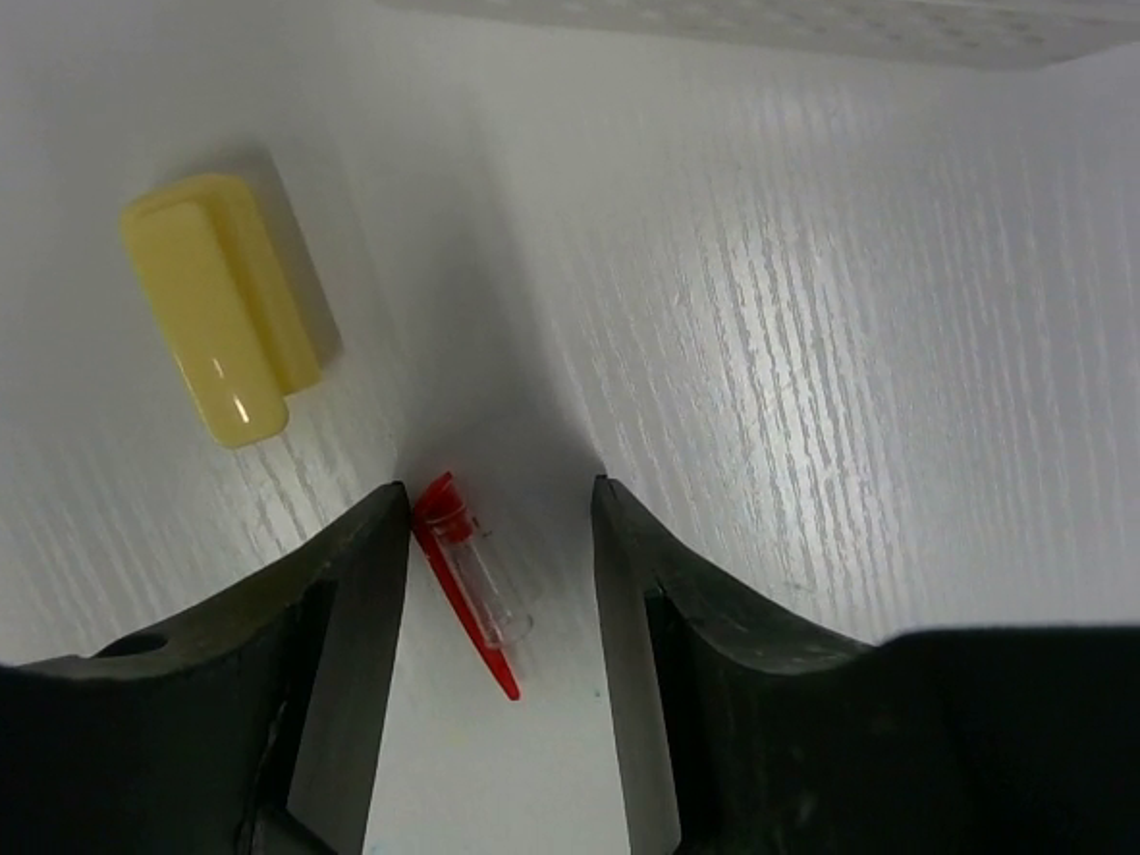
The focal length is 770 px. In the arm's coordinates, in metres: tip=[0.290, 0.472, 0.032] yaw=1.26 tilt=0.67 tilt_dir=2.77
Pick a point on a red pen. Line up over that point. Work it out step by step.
Red pen: at (448, 531)
Going straight down, the gripper lands at: (499, 495)
Gap right in the image ≈ -0.009 m
Gap up in the image ≈ -0.007 m
Image right, in the arm's axes = (cos(yaw), sin(yaw)) = (cos(1.26), sin(1.26)) = (0.306, 0.952)
Image up, in the arm's axes = (-sin(yaw), cos(yaw)) = (-0.952, 0.306)
Move = gap right · image right + gap up · image up = -0.009 · (0.306, 0.952) + (-0.007) · (-0.952, 0.306) = (0.004, -0.011) m
Target = tip + move = (0.290, 0.472) + (0.004, -0.011) = (0.294, 0.461) m
Length of the move = √(0.004² + (-0.011)²) = 0.012 m
Lined up to begin with (within 0.02 m)? 0.012 < 0.02, so yes
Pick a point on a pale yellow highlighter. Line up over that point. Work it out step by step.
Pale yellow highlighter: at (199, 246)
Going straight down, the gripper lands at: (499, 495)
Gap right in the image ≈ -0.047 m
Gap up in the image ≈ 0.049 m
Image right, in the arm's axes = (cos(yaw), sin(yaw)) = (cos(1.26), sin(1.26)) = (0.306, 0.952)
Image up, in the arm's axes = (-sin(yaw), cos(yaw)) = (-0.952, 0.306)
Move = gap right · image right + gap up · image up = -0.047 · (0.306, 0.952) + 0.049 · (-0.952, 0.306) = (-0.061, -0.030) m
Target = tip + move = (0.290, 0.472) + (-0.061, -0.030) = (0.229, 0.442) m
Length of the move = √((-0.061)² + (-0.030)²) = 0.068 m
Lined up to begin with (within 0.02 m)? 0.068 ≥ 0.02, so no
